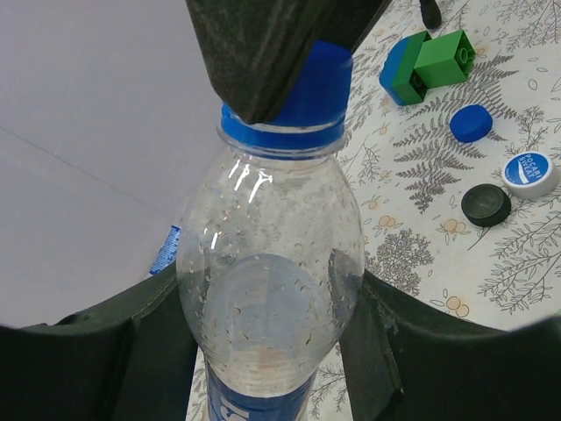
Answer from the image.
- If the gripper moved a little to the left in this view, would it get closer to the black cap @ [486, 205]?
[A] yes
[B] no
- [B]
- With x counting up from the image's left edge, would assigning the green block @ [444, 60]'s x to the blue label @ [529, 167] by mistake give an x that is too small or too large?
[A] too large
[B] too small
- [B]
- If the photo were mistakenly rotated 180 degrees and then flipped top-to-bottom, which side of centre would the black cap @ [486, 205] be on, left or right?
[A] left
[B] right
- [A]
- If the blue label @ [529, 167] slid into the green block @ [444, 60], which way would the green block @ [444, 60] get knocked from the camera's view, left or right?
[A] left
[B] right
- [A]
